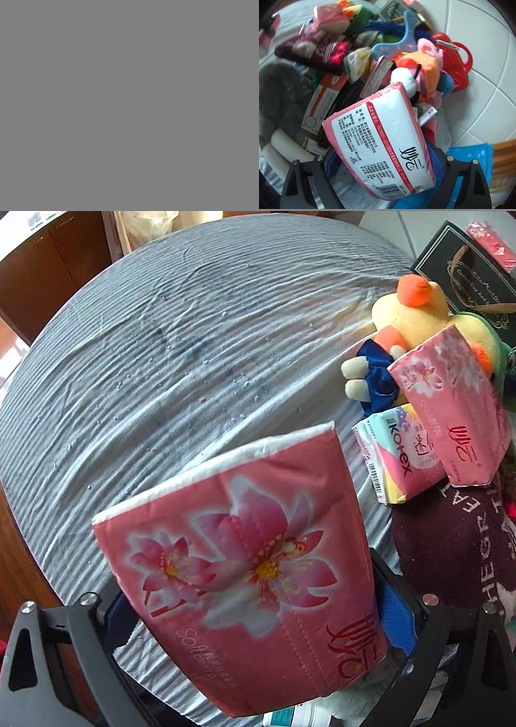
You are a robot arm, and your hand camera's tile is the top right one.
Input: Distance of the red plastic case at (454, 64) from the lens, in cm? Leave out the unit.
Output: 31.6
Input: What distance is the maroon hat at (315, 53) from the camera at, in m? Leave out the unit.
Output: 0.104
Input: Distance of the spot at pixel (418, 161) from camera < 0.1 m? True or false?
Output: True.
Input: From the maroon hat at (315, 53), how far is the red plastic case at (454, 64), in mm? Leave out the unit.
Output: 472
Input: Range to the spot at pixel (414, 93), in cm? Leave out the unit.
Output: 19.7
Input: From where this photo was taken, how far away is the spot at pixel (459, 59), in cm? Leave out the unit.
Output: 30.2
